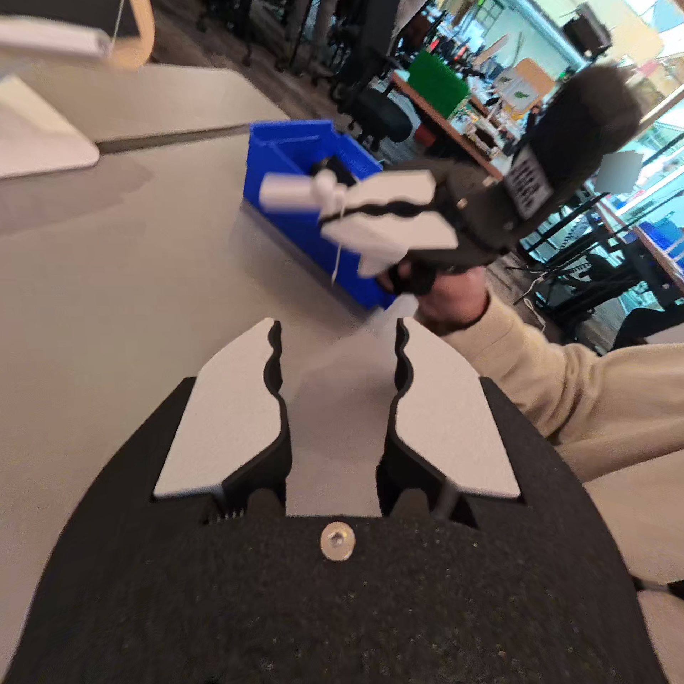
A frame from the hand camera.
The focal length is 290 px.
The grey table at (x=129, y=296) lies at a distance from the blue bin at (x=296, y=237) of about 23.8 cm.
Out of the grey table at (x=129, y=296) and the blue bin at (x=296, y=237), closest to the camera is the grey table.
From the lens, the cream sleeve at (x=555, y=388) is about 36.9 cm away.
From the camera's viewpoint, the farther of the spot at pixel (x=50, y=463) and the spot at pixel (x=561, y=406) is the spot at pixel (x=561, y=406).
The spot at pixel (x=483, y=490) lies at a distance from the cream sleeve at (x=555, y=388) of about 39.4 cm.
Going straight from the spot at pixel (x=50, y=463) to the spot at pixel (x=445, y=617) covers 27.4 cm.
Given the spot at pixel (x=445, y=617) and the spot at pixel (x=604, y=222), the farther one from the lens is the spot at pixel (x=604, y=222).
The distance from the camera to the spot at pixel (x=535, y=96) is 186.7 cm.
